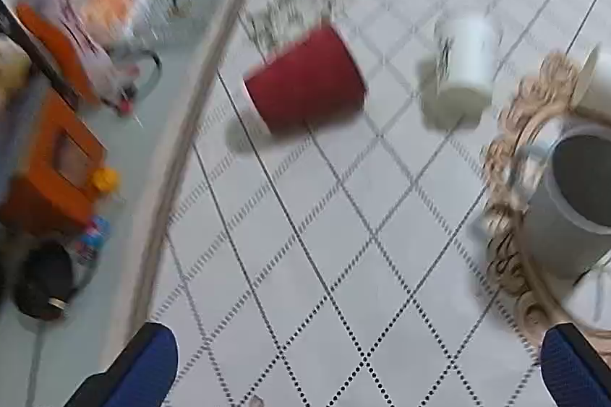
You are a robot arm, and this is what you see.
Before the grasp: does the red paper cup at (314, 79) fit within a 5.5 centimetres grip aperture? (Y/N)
N
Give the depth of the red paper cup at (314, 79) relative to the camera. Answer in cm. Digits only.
39.5
